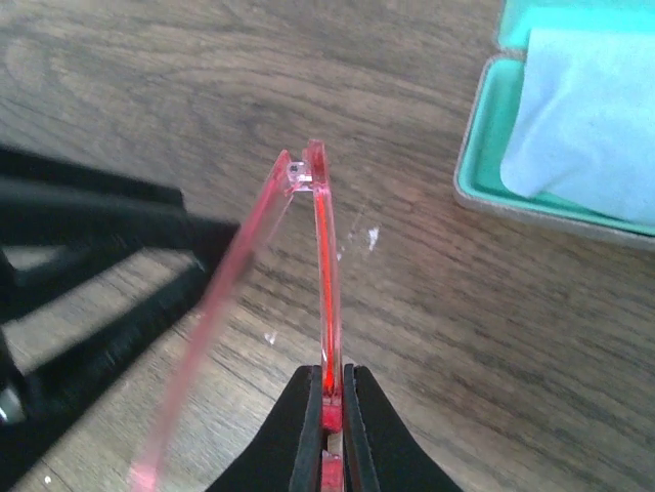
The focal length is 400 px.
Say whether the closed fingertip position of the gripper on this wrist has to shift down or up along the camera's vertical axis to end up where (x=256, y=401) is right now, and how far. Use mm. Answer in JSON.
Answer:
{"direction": "down", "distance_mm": 34}

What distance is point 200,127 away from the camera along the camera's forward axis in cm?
21.4

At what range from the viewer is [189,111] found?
0.22 meters

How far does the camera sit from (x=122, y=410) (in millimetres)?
187

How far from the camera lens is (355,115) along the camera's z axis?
195 mm

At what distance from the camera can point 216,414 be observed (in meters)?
0.18

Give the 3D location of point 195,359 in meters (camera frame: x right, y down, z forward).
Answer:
(-0.060, 0.053, 0.185)

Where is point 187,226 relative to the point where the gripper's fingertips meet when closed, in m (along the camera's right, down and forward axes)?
(-0.038, -0.040, 0.009)

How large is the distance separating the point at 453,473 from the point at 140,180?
0.16m

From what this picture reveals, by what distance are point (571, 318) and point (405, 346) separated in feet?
0.21

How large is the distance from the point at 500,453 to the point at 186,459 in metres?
0.13

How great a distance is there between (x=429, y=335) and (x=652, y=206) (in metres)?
0.10

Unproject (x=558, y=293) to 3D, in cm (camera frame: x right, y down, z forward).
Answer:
(9.3, 1.9, 15.8)

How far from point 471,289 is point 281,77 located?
0.468 ft

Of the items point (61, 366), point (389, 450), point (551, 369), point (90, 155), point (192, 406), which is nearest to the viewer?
point (389, 450)

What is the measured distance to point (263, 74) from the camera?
0.21 m

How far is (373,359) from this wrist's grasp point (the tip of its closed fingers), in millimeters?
76

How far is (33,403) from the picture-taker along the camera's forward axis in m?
0.08

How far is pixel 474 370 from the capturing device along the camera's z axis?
0.16 metres

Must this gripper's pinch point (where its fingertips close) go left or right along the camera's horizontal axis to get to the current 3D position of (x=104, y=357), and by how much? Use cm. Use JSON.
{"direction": "left", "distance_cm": 5.3}

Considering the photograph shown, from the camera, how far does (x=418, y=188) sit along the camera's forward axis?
18.0 centimetres

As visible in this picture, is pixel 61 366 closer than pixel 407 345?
Yes

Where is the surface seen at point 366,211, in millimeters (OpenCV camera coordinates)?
(19, -16, 183)

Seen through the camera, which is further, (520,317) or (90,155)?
(90,155)

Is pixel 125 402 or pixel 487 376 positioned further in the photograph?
pixel 125 402

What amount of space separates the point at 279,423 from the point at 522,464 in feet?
0.41

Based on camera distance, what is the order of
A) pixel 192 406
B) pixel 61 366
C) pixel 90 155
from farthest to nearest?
pixel 90 155 > pixel 192 406 > pixel 61 366
